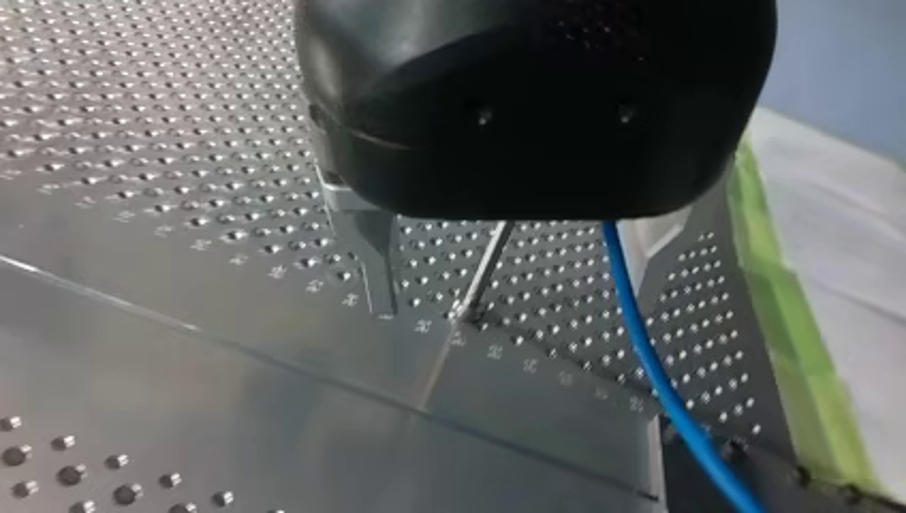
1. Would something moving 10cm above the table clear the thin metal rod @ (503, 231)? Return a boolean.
true
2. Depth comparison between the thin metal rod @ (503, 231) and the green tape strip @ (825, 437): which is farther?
the green tape strip
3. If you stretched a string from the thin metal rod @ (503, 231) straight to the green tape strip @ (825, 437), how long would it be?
approximately 22.5cm
